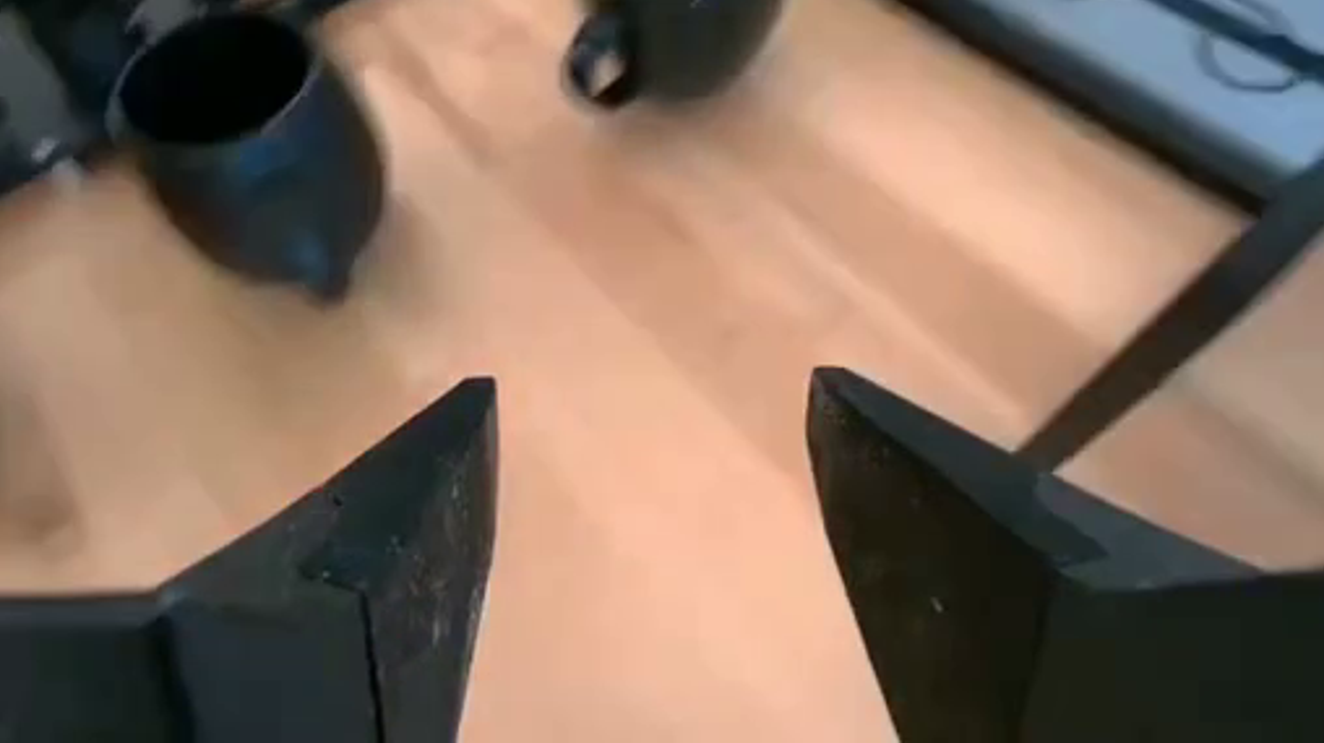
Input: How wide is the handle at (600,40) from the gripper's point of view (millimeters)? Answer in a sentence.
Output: Width-wise, the handle at (600,40) comes in at 32 mm.
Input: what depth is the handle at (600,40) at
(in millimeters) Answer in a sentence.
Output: The handle at (600,40) appears at a camera distance of 399 mm.
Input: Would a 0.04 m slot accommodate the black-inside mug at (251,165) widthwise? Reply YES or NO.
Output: NO
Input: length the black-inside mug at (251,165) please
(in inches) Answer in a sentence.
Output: Tip to tip, the black-inside mug at (251,165) measures about 5.1 in.
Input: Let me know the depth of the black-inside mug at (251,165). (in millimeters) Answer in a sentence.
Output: The black-inside mug at (251,165) lies at roughly 326 mm from the camera.
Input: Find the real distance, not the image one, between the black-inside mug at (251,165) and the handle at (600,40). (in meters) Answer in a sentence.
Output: The vector from the black-inside mug at (251,165) to the handle at (600,40) has a length of 0.169 m.
